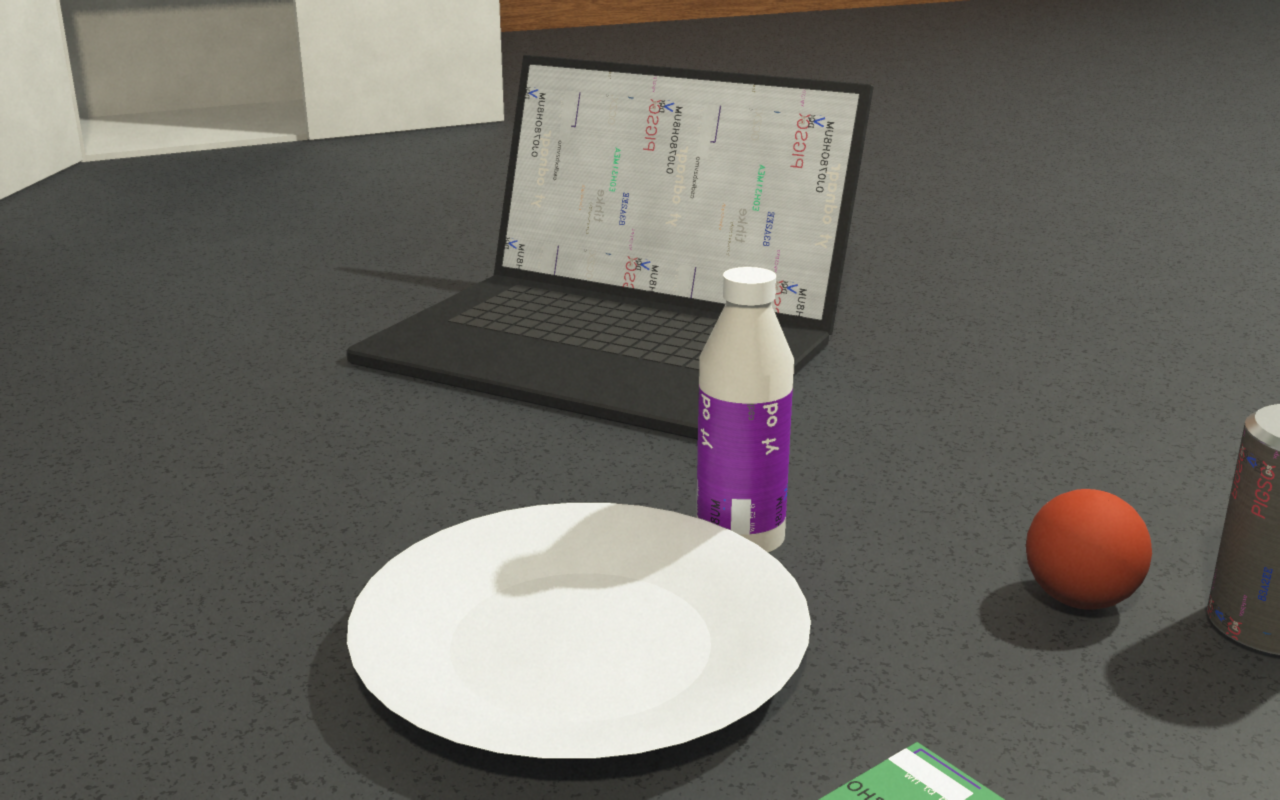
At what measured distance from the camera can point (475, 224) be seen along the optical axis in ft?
4.773

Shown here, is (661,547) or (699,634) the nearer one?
(699,634)

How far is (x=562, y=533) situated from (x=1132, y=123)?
1511 mm

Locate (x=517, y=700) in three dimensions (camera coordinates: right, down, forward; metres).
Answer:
(-0.061, 0.150, 0.648)

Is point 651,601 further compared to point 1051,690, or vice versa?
point 651,601

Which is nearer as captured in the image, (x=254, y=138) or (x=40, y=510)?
(x=40, y=510)

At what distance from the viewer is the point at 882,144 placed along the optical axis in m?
1.833

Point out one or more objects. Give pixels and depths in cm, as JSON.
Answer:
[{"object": "ball", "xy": [1088, 549], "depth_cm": 69.7}, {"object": "laptop", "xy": [644, 236], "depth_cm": 117.9}]

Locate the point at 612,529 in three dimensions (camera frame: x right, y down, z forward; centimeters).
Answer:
(-1.7, 7.8, 78.3)

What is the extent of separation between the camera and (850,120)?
3.578ft

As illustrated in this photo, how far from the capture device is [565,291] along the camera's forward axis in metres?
1.204

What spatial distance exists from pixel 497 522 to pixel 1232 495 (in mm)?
410

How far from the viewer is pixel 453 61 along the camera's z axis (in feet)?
6.236

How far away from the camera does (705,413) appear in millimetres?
764

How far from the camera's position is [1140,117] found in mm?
2011

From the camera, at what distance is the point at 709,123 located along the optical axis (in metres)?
1.146

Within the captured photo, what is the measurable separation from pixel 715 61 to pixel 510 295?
4.756 feet

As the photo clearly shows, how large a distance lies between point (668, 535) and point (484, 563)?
0.360 ft
